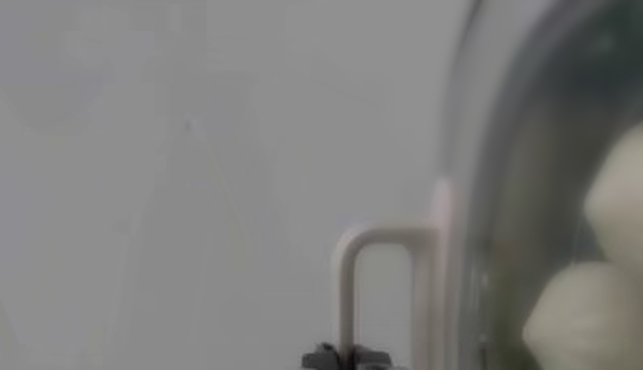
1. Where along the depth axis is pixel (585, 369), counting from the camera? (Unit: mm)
Its depth is about 260 mm.
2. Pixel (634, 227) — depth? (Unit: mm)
It's 212 mm away.
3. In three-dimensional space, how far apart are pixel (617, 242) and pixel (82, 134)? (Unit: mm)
Close to 492 mm.
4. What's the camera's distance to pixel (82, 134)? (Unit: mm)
Roughly 543 mm from the viewpoint.
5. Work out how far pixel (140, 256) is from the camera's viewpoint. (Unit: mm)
Estimated at 528 mm.
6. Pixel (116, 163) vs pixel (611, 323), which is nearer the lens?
The nearer one is pixel (611, 323).
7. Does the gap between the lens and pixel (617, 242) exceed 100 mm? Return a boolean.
True
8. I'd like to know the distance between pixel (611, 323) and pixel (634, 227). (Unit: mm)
It comes to 69 mm.
